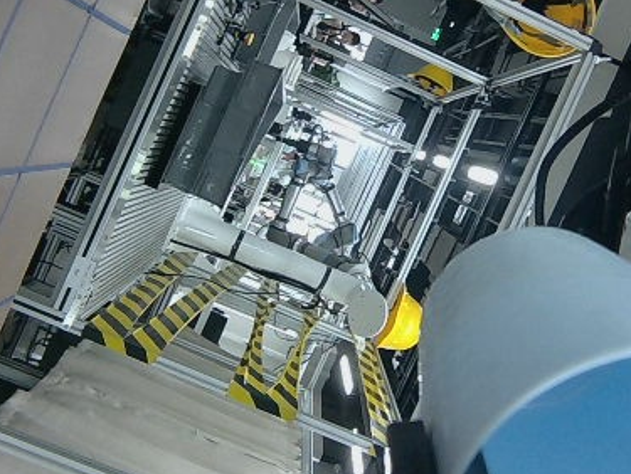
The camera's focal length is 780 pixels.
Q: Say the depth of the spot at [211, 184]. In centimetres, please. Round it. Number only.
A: 210
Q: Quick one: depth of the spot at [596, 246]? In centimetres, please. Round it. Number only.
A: 19
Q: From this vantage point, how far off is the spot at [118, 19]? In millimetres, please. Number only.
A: 1211
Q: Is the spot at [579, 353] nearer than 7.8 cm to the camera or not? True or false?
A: false
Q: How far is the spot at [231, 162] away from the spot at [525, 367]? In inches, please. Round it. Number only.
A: 78
